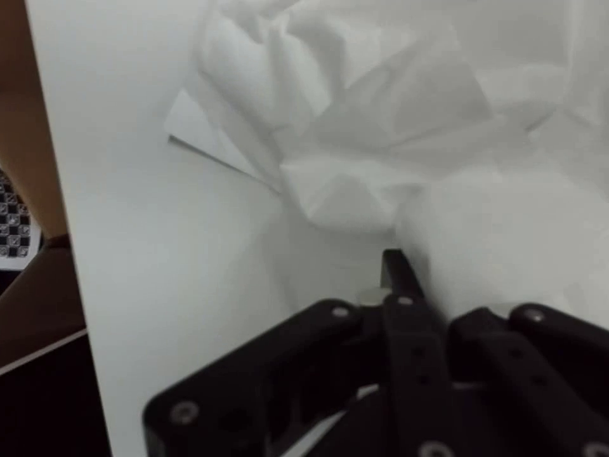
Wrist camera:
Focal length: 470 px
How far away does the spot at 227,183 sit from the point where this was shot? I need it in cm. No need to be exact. 30 centimeters
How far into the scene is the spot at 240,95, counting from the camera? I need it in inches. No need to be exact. 11 inches
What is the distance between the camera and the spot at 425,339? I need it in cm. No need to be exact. 10 centimeters
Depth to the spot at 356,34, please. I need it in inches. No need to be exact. 10 inches
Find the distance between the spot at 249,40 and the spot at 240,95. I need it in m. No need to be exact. 0.03 meters
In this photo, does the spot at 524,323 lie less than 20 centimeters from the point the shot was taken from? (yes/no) yes
